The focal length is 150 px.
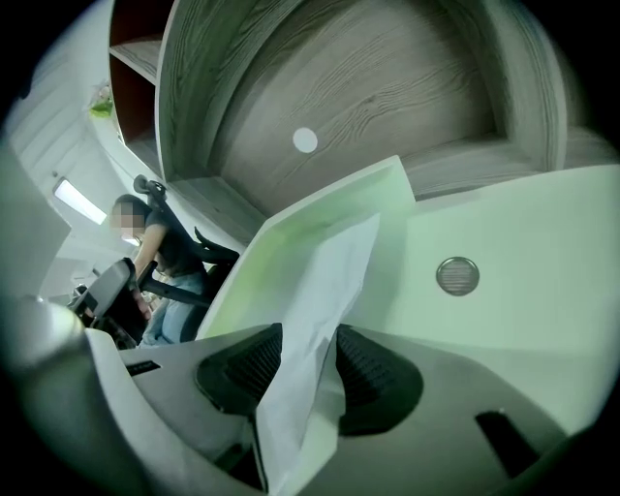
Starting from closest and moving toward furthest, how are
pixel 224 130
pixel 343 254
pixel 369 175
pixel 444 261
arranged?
1. pixel 444 261
2. pixel 369 175
3. pixel 343 254
4. pixel 224 130

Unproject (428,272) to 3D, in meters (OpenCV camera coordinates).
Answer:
(0.083, 0.016, 0.087)

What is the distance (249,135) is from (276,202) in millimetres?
203

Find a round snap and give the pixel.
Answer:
(458, 275)

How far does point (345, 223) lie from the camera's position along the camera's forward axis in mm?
169

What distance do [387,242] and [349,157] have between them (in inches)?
7.84

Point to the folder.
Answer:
(513,232)

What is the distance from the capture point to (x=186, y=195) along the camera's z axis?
0.333 m

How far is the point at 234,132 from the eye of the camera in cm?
25.5

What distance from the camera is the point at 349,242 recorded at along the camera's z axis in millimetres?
156

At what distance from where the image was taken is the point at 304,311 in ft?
0.469

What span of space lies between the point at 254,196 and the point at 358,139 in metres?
0.348

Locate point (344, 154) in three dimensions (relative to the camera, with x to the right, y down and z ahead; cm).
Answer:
(6.1, -17.6, 23.7)

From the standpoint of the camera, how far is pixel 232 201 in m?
0.430

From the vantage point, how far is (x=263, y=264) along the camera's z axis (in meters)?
0.214

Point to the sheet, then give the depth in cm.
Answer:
(325,290), 14.1 cm

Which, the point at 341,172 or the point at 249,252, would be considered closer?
the point at 249,252

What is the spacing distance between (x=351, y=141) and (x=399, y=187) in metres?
0.159

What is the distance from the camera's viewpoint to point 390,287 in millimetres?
101

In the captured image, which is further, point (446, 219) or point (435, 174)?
point (435, 174)
